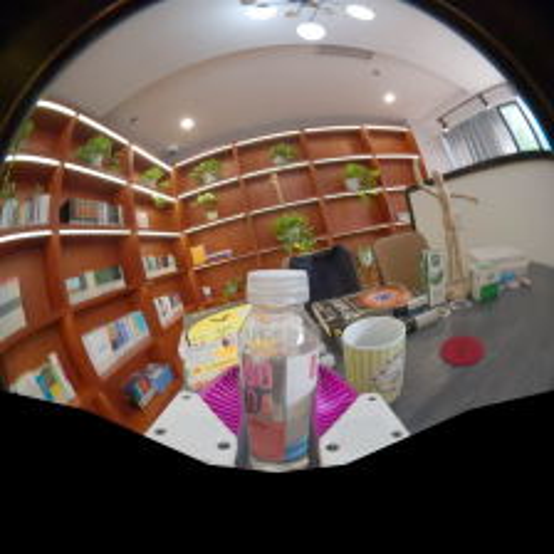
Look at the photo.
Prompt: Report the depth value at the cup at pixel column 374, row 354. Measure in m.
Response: About 0.20 meters

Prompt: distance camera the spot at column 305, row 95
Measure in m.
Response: About 1.59 meters

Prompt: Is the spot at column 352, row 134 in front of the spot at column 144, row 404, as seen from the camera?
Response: No

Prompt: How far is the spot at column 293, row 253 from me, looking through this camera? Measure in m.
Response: About 2.29 meters

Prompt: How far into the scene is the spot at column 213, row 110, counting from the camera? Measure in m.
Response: About 1.59 meters

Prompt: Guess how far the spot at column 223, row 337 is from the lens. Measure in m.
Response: About 0.35 meters

